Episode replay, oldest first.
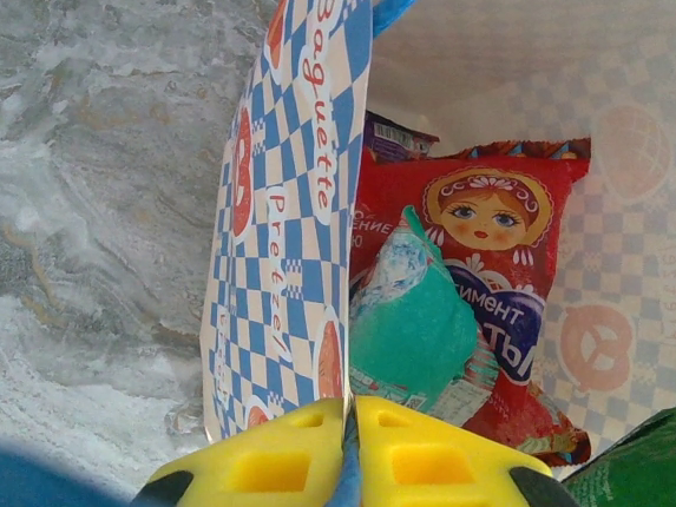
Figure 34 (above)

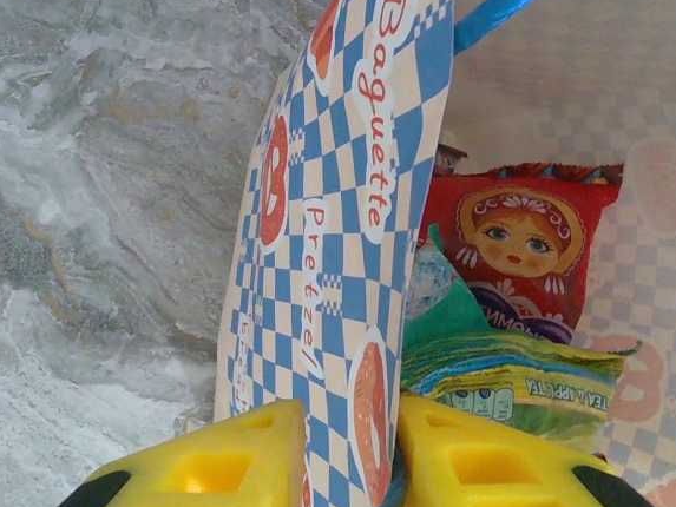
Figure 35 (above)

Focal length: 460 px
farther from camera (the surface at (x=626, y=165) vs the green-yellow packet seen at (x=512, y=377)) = The surface at (x=626, y=165).
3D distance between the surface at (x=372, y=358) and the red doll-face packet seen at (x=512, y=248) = 7 in.
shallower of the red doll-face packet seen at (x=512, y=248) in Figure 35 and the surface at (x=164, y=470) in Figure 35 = The surface at (x=164, y=470) in Figure 35.
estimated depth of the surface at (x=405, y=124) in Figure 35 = 3 in.
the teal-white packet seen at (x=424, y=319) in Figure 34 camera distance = 8 in.
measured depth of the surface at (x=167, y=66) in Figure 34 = 13 in.
